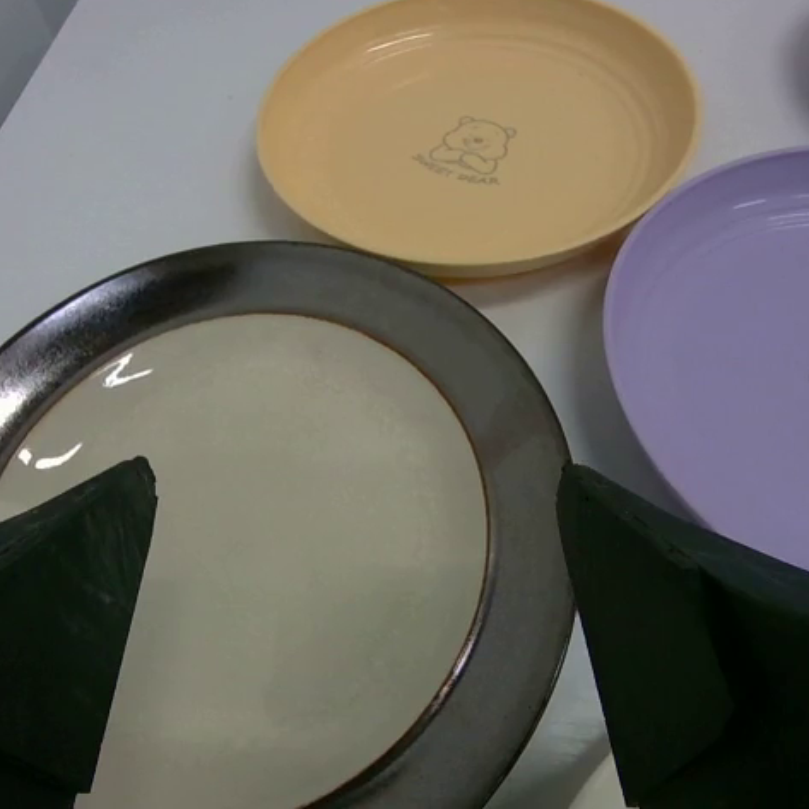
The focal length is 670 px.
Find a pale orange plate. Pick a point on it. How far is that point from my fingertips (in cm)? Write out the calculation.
Where the fingertips would meet: at (359, 482), depth ≈ 14.9 cm
Pale orange plate: at (472, 132), depth ≈ 32.6 cm
Ahead = object depth - fingertip depth = 32.6 - 14.9 = 17.7 cm
Right of the fingertips ≈ 4.7 cm
Down from the fingertips ≈ -14.9 cm
Distance = √(ahead² + right² + down²) = √(17.7² + 4.7² + (-14.9)²) = 23.6 cm
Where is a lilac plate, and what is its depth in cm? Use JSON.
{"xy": [768, 303], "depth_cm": 26.3}
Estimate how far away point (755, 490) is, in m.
0.223
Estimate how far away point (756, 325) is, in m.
0.258
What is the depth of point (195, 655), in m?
0.212
